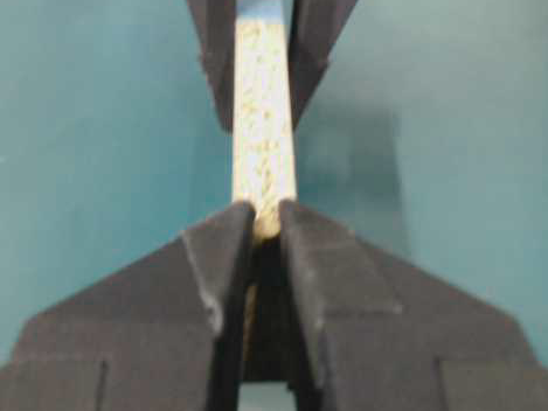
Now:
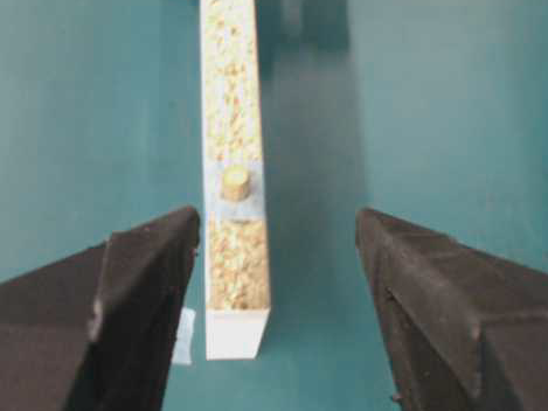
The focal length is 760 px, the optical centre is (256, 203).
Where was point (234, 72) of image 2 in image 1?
moved
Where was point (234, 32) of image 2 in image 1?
moved
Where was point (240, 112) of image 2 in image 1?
moved
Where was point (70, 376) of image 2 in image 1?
on the gripper
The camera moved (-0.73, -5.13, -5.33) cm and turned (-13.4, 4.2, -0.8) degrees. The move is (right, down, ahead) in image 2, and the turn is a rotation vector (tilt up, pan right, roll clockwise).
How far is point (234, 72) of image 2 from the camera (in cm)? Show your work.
In image 1: it moved, so can't triangulate
Depth by eye ≈ 20.8 cm
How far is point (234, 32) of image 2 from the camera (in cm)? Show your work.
In image 1: it moved, so can't triangulate
Depth by eye ≈ 21.6 cm
